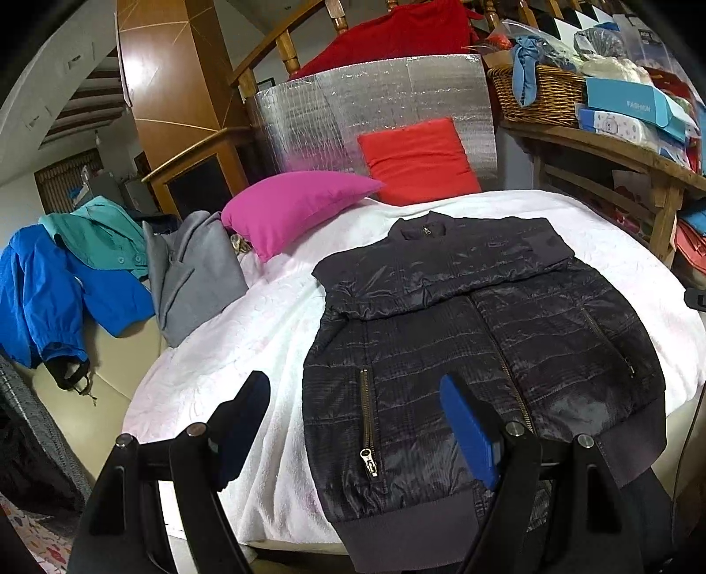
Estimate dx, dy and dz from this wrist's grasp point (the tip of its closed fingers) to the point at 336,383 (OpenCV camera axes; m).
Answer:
(-0.021, 0.065, 0.195)

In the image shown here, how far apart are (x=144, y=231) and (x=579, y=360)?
3.198 feet

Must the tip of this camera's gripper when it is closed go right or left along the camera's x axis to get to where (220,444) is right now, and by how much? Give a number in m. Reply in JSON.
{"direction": "left", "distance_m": 0.040}

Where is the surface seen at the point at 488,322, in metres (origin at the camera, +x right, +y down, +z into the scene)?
(0.186, 0.027, 0.340)

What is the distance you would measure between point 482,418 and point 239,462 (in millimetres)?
82

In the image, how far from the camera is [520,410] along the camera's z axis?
226 millimetres

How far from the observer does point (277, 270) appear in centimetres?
70.6

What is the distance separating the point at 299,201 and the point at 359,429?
0.527 metres

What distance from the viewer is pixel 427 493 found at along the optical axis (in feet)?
0.645

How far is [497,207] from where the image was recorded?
68.4cm

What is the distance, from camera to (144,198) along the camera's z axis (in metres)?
3.443

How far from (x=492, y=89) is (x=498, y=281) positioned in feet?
3.302

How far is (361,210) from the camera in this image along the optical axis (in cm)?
74.0

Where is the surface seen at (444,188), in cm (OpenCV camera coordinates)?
(32.2, -40.7, 86.2)

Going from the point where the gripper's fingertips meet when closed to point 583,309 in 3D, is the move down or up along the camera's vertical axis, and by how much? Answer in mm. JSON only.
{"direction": "up", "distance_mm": 25}

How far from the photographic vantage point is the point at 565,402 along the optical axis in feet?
0.674

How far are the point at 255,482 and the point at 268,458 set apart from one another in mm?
38

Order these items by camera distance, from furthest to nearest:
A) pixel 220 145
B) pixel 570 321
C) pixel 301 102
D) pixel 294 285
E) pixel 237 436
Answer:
pixel 301 102 > pixel 220 145 > pixel 294 285 > pixel 570 321 > pixel 237 436

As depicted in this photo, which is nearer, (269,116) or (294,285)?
(294,285)

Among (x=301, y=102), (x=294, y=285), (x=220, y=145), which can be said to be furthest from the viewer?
(x=301, y=102)

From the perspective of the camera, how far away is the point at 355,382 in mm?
324

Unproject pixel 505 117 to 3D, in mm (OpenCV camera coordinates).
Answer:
(584, -711, 731)

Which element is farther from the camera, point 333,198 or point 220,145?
point 220,145

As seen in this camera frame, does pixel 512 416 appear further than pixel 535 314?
No

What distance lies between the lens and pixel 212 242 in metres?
0.680

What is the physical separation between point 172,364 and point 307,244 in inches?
17.98

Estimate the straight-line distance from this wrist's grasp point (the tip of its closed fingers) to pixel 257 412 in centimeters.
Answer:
5.2
